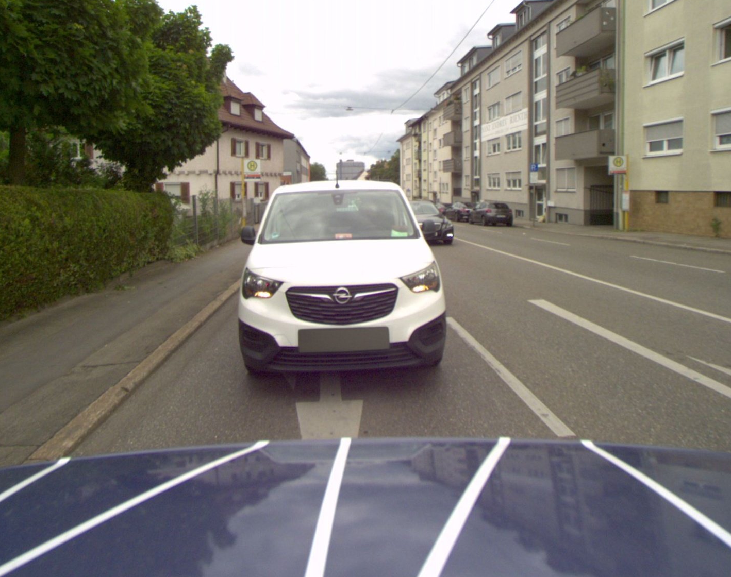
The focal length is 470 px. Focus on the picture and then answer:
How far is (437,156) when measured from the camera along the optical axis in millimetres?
56881

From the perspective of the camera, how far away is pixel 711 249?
14489 millimetres

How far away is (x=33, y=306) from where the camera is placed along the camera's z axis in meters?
5.82

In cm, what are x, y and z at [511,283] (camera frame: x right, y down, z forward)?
(269, -15, 901)

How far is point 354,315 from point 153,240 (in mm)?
7326

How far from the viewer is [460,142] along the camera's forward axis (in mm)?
44827

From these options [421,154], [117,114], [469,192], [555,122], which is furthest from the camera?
[421,154]

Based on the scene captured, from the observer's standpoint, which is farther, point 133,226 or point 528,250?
point 528,250

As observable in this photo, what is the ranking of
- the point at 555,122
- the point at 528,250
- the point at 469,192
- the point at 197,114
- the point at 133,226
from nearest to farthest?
the point at 133,226, the point at 197,114, the point at 528,250, the point at 555,122, the point at 469,192

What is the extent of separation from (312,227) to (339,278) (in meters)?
2.22

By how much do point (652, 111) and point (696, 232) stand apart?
17.0 ft

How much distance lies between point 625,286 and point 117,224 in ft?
29.6

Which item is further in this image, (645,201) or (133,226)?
(645,201)

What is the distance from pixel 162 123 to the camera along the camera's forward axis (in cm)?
872

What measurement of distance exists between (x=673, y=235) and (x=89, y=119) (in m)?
19.8

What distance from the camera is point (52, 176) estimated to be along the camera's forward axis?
1072 centimetres

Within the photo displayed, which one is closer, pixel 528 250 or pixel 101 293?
pixel 101 293

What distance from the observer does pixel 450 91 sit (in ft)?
166

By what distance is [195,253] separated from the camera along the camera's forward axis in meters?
12.8

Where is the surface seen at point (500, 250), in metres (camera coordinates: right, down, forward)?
(4.10, -1.26, 14.56)

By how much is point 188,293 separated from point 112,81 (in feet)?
12.6

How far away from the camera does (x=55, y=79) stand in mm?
5020

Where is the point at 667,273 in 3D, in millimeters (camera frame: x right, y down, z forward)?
(6307, -393, 10236)
